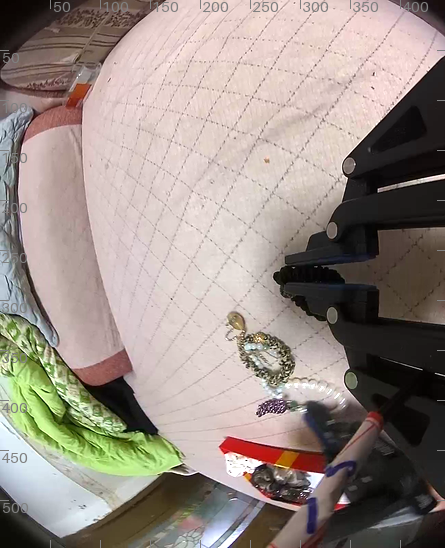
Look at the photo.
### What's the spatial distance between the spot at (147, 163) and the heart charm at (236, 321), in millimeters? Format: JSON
{"answer_mm": 214}

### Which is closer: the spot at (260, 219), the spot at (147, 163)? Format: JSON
{"answer": "spot at (260, 219)"}

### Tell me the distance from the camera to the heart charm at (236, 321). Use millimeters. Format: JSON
{"answer_mm": 205}

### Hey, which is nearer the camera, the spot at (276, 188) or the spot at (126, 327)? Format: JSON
{"answer": "spot at (276, 188)"}

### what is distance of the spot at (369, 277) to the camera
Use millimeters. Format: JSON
{"answer_mm": 126}

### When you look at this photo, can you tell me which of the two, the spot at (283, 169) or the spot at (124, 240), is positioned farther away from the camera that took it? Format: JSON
{"answer": "spot at (124, 240)"}

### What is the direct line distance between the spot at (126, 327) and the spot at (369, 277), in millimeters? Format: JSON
{"answer_mm": 443}

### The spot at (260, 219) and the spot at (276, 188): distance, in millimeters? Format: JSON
{"answer_mm": 29}

